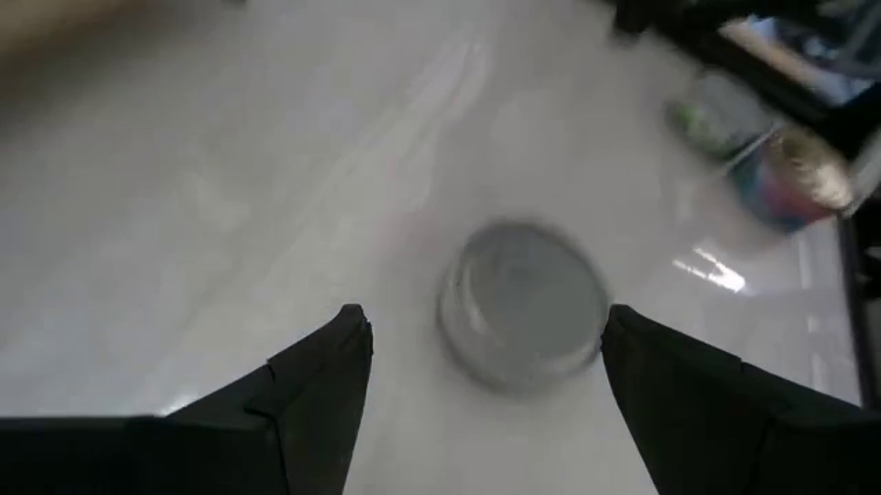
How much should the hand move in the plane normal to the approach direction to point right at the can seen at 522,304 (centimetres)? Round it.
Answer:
4 centimetres to the right / 6 centimetres down
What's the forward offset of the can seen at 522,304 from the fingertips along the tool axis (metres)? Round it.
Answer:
0.14 metres
